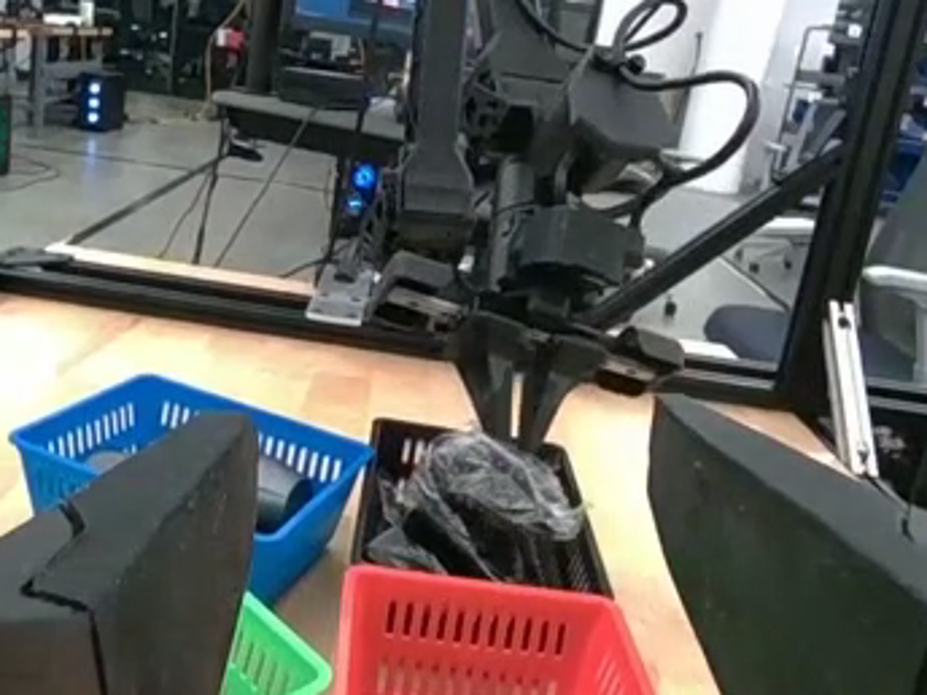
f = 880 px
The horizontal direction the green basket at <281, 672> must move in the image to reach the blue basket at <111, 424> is left.
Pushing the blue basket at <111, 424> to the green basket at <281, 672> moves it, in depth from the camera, closer
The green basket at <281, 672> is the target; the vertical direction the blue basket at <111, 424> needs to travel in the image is down.
